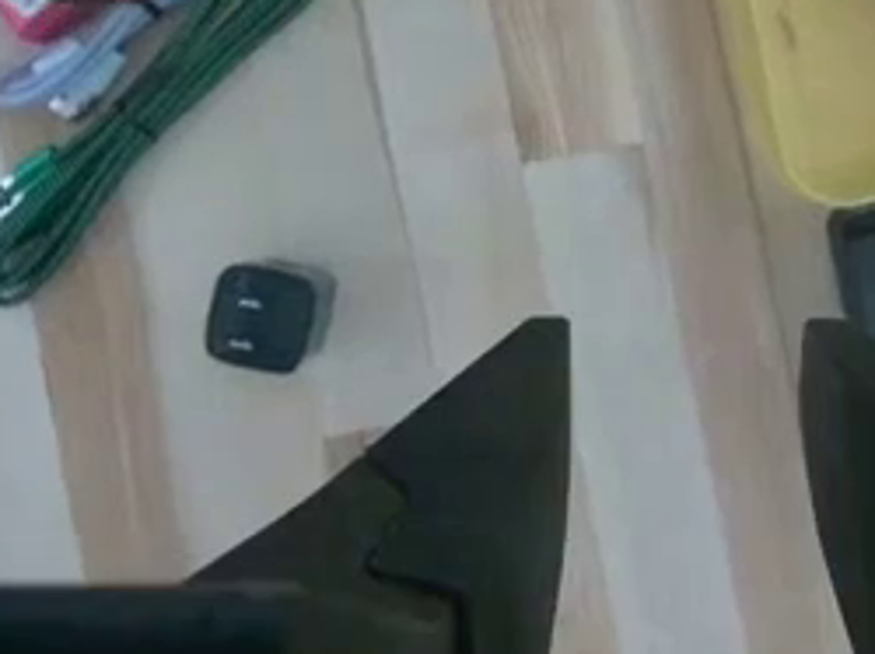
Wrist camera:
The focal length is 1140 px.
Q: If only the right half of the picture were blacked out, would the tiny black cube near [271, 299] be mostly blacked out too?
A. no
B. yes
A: A.
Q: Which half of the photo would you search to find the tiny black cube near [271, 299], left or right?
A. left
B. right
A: A.
